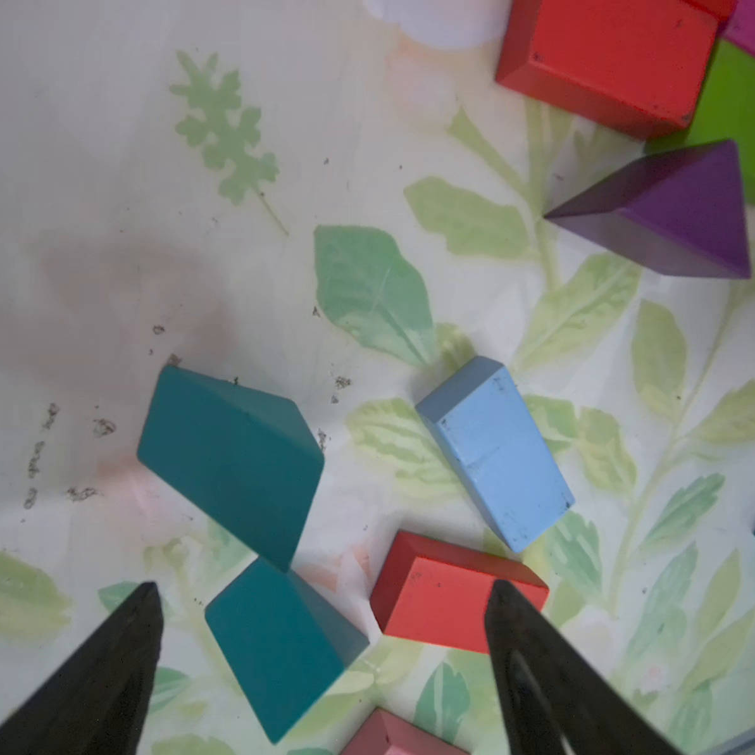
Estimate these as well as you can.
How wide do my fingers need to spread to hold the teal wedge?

4.3 centimetres

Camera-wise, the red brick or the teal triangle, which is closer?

The teal triangle

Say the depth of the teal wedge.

13.2 centimetres

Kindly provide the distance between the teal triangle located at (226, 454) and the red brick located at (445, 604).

9.6 centimetres

